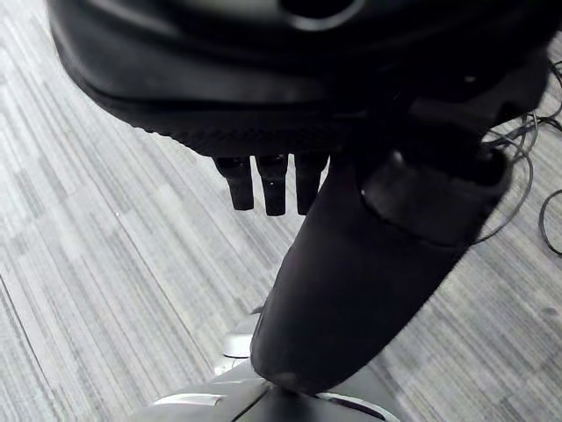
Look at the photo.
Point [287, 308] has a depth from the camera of 8.5 cm.
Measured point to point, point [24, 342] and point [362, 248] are 89.2 cm apart.
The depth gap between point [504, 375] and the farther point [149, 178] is 19.4 cm.
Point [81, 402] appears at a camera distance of 57.2 cm.
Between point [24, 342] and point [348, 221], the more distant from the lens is point [24, 342].
